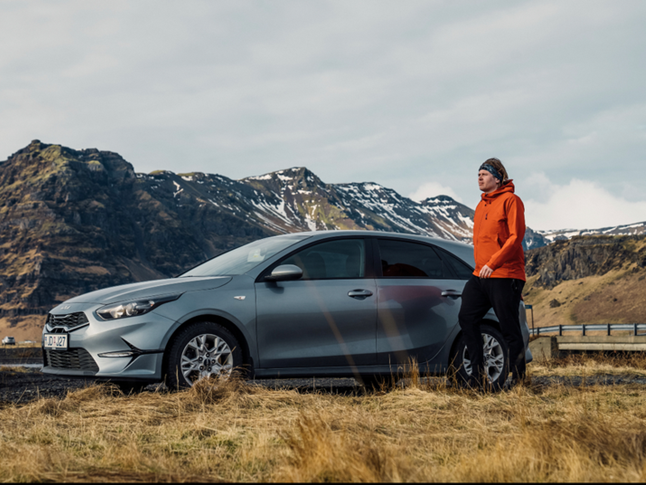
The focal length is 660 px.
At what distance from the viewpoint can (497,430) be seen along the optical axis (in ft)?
12.3

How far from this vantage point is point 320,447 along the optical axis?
2.79 m

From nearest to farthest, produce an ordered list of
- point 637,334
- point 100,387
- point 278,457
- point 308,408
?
point 278,457 → point 308,408 → point 100,387 → point 637,334

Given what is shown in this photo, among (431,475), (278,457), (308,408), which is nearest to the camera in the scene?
(431,475)

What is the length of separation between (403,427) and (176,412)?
5.31 feet

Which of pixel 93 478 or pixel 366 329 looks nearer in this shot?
pixel 93 478

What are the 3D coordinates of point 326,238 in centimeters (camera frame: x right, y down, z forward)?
(3, -4, 628)

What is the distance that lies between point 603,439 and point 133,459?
213 centimetres

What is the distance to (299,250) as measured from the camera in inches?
242

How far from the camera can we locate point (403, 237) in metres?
6.68

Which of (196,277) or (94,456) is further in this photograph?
(196,277)

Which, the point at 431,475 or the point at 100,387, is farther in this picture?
the point at 100,387

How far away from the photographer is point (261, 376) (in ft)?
18.6

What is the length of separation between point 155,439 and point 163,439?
47mm

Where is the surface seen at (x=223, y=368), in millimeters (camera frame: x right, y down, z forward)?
(-831, 1055, 5455)

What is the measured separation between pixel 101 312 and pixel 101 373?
496 millimetres

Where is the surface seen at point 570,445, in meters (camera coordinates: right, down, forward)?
(1.11, 0.91, 2.96)

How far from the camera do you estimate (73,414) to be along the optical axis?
4490 millimetres

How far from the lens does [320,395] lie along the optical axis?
5.54 m

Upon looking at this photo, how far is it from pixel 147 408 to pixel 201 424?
2.60 ft

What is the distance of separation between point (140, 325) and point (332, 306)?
169cm

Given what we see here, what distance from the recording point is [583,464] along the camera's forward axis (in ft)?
8.64

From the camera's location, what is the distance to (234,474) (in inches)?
111
